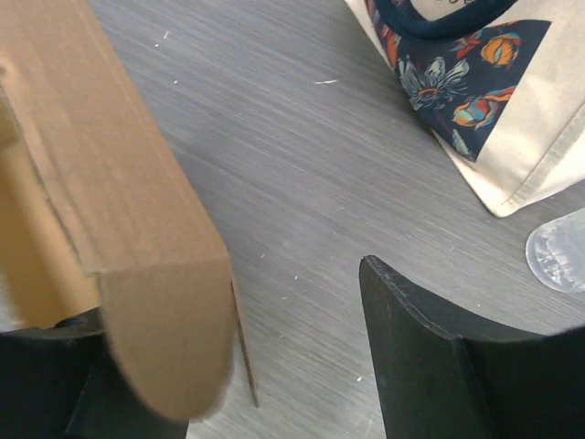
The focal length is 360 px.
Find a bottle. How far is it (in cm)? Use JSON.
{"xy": [555, 246], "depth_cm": 29.8}
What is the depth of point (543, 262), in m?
0.31
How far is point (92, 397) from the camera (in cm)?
6.3
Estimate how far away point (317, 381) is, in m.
0.28
